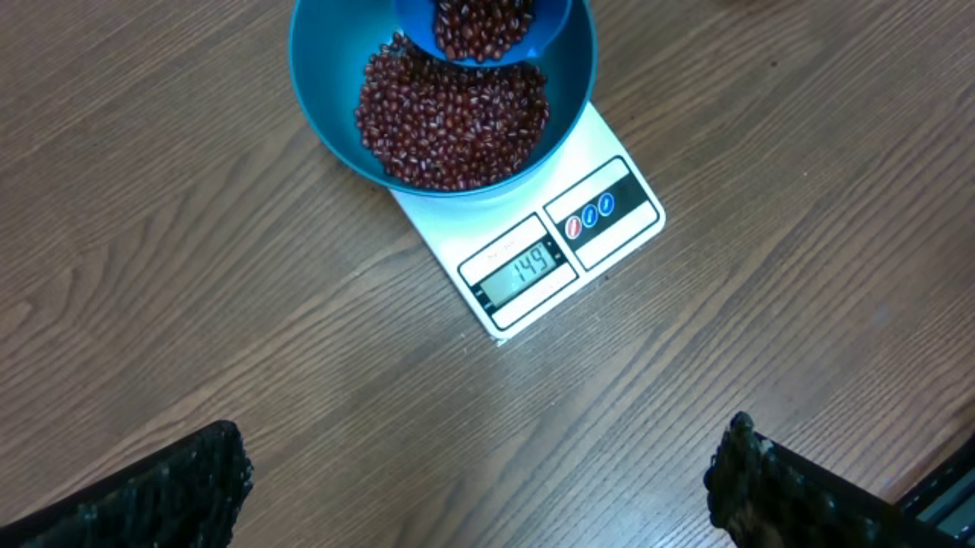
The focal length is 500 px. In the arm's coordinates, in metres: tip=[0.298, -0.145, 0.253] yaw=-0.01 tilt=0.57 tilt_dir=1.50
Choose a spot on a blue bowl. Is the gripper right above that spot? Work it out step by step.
Blue bowl: pixel (340, 28)
Where the gripper would land: (475, 363)
Gap right in the picture ≈ -0.086 m
Gap up in the picture ≈ 0.208 m
Picture right, in the arm's axes = (cos(yaw), sin(yaw)) = (cos(-0.01), sin(-0.01)) = (1.000, -0.010)
Picture up, in the arm's axes = (-sin(yaw), cos(yaw)) = (0.010, 1.000)
Move = gap right × picture right + gap up × picture up = -0.086 × (1.000, -0.010) + 0.208 × (0.010, 1.000) = (-0.084, 0.209) m
Target = tip + move = (0.298, -0.145) + (-0.084, 0.209) = (0.214, 0.064) m
Distance to move = √((-0.084)² + 0.209²) = 0.225 m
Lined up (within 0.02 m)? 0.225 ≥ 0.02, so no
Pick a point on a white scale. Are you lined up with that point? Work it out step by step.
White scale: pixel (523, 242)
Where the gripper would land: (475, 363)
Gap right in the picture ≈ 0.032 m
Gap up in the picture ≈ 0.084 m
Picture right, in the arm's axes = (cos(yaw), sin(yaw)) = (cos(-0.01), sin(-0.01)) = (1.000, -0.010)
Picture up, in the arm's axes = (-sin(yaw), cos(yaw)) = (0.010, 1.000)
Move = gap right × picture right + gap up × picture up = 0.032 × (1.000, -0.010) + 0.084 × (0.010, 1.000) = (0.033, 0.084) m
Target = tip + move = (0.298, -0.145) + (0.033, 0.084) = (0.331, -0.061) m
Distance to move = √(0.033² + 0.084²) = 0.090 m
Lined up (within 0.02 m)? 0.090 ≥ 0.02, so no
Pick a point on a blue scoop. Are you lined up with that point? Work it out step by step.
Blue scoop: pixel (421, 31)
Where the gripper would land: (475, 363)
Gap right in the picture ≈ -0.036 m
Gap up in the picture ≈ 0.209 m
Picture right, in the arm's axes = (cos(yaw), sin(yaw)) = (cos(-0.01), sin(-0.01)) = (1.000, -0.010)
Picture up, in the arm's axes = (-sin(yaw), cos(yaw)) = (0.010, 1.000)
Move = gap right × picture right + gap up × picture up = -0.036 × (1.000, -0.010) + 0.209 × (0.010, 1.000) = (-0.034, 0.209) m
Target = tip + move = (0.298, -0.145) + (-0.034, 0.209) = (0.264, 0.064) m
Distance to move = √((-0.034)² + 0.209²) = 0.212 m
Lined up (within 0.02 m)? 0.212 ≥ 0.02, so no
